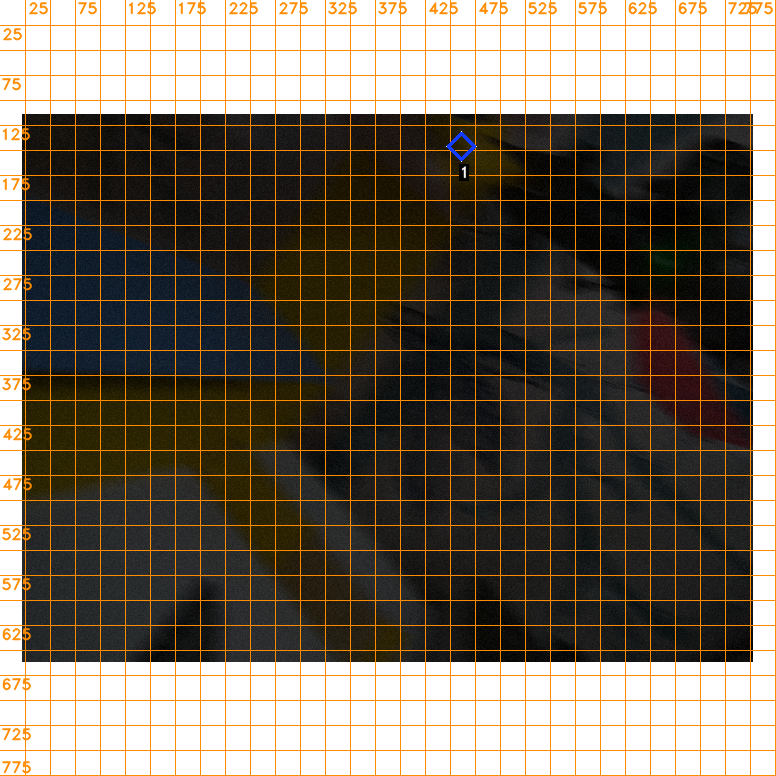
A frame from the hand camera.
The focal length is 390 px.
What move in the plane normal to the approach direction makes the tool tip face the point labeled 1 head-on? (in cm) Go 10 cm right and 10 cm up.
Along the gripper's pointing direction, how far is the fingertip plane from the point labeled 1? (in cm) 28 cm.
